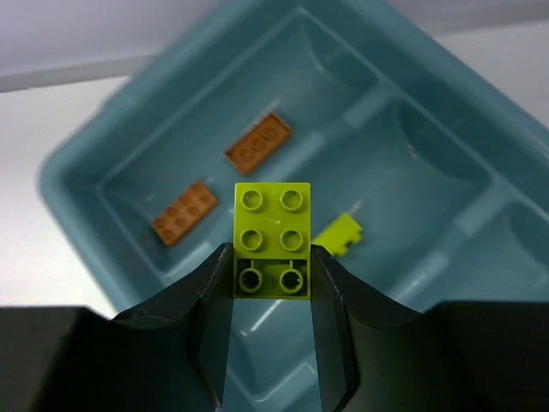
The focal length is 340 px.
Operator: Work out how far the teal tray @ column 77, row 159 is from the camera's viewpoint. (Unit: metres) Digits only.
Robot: 0.266
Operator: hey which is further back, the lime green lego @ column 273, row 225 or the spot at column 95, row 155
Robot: spot at column 95, row 155
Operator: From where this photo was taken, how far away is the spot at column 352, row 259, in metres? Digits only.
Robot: 0.297
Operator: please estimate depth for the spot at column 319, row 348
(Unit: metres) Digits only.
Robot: 0.110
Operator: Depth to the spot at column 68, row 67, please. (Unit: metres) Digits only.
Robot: 0.400
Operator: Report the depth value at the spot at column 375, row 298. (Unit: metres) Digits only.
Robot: 0.086
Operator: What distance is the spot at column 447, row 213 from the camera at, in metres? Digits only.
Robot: 0.277
